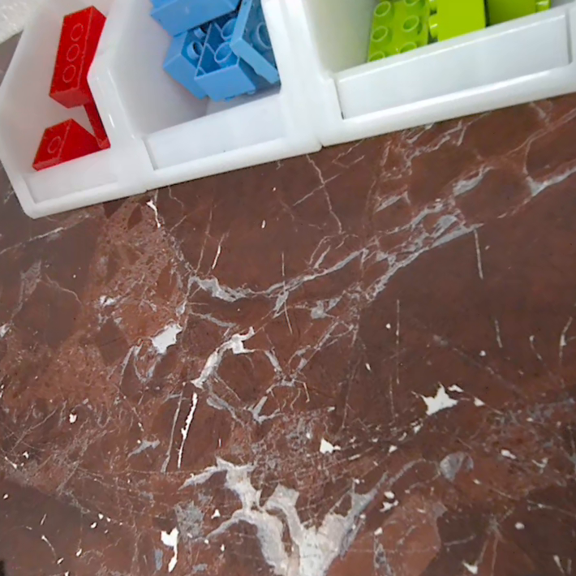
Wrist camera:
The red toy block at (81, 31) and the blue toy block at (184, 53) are 13.1 cm apart.
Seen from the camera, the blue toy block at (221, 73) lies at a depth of 30.3 cm.
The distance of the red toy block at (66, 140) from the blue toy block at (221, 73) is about 13.5 cm.
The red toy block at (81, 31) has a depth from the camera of 41.1 cm.
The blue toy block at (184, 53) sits 32.6 cm from the camera.
